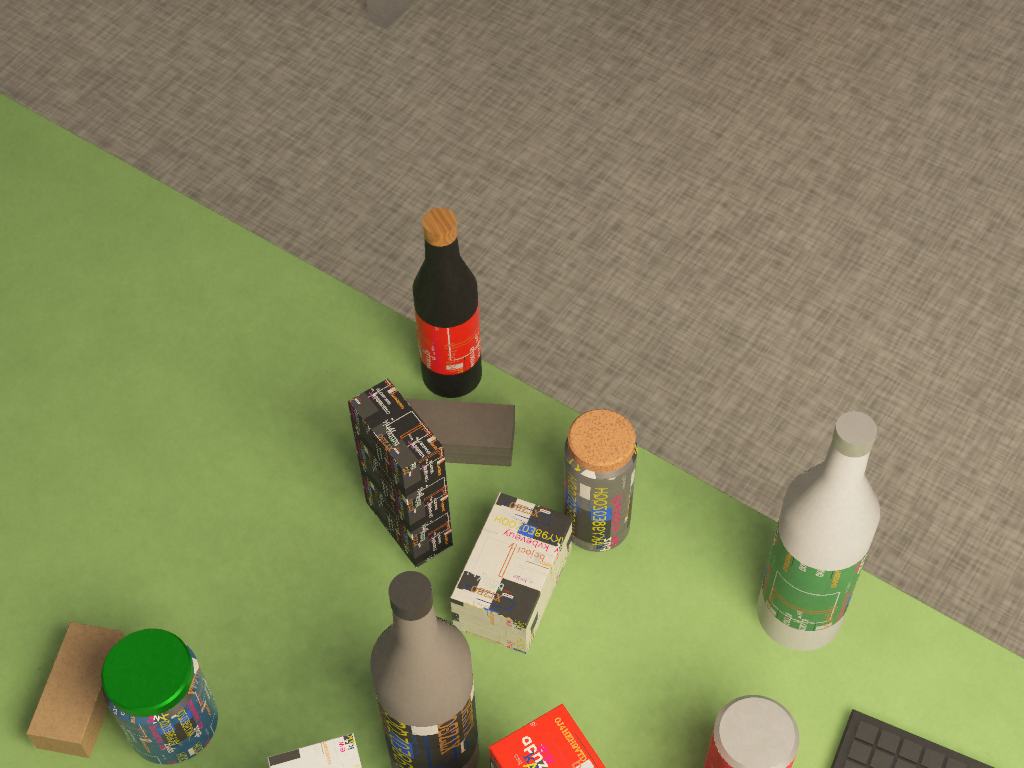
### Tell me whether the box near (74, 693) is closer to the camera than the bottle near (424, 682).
No.

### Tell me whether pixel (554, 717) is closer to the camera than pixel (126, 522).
Yes.

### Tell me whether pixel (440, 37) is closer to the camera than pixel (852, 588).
No.

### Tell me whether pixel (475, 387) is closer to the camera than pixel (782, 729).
No.

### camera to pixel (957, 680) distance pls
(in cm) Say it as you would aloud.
One hundred thirty-four centimetres.

